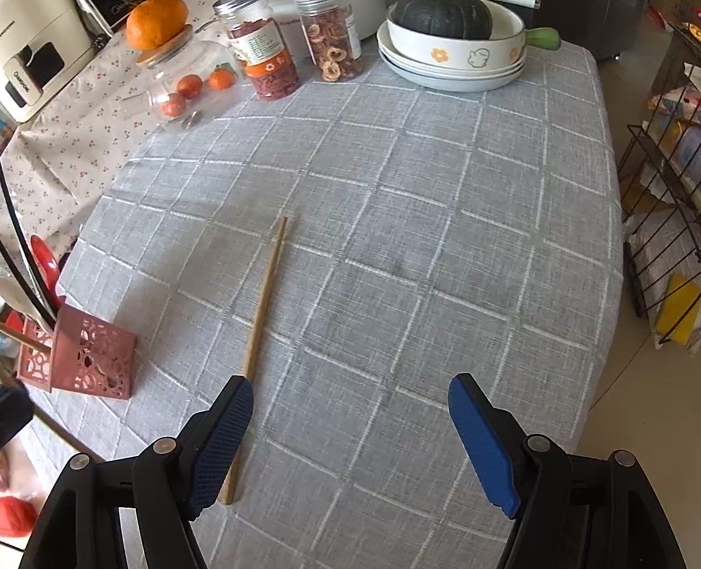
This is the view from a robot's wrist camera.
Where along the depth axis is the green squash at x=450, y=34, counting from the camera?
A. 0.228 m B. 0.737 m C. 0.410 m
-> A
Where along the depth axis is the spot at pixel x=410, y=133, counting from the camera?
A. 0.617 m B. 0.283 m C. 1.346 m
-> B
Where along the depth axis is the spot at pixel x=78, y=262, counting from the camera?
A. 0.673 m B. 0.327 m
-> B
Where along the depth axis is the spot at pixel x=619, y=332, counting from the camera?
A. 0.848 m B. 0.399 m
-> B
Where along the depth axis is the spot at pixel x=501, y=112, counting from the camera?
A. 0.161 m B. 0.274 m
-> B
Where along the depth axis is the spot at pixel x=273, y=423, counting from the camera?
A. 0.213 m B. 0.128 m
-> A
